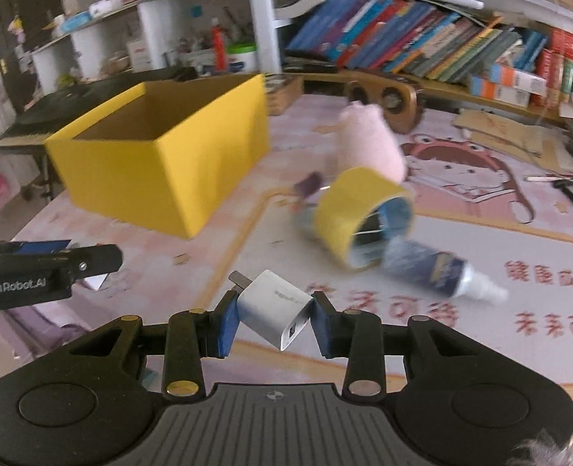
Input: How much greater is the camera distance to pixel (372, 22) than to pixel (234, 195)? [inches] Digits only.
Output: 7.0
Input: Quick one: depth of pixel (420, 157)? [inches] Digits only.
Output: 16.2
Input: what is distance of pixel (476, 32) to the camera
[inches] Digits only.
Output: 18.5
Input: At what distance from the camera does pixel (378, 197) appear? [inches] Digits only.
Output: 8.6
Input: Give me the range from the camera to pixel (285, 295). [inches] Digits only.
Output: 5.1
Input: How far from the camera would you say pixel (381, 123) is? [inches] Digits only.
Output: 12.2
